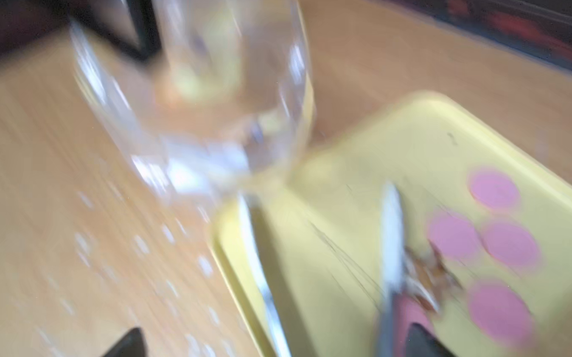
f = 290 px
### Depth to the yellow tray at (x=364, y=137), please.
A) 17 cm
B) 32 cm
B) 32 cm

### Depth to the point at (x=354, y=20), please.
A) 65 cm
B) 45 cm
B) 45 cm

### Depth to the point at (x=526, y=177), please.
A) 30 cm
B) 52 cm
C) 160 cm
D) 91 cm
A) 30 cm

### Depth to the point at (x=414, y=80), please.
A) 38 cm
B) 57 cm
C) 16 cm
D) 25 cm
A) 38 cm

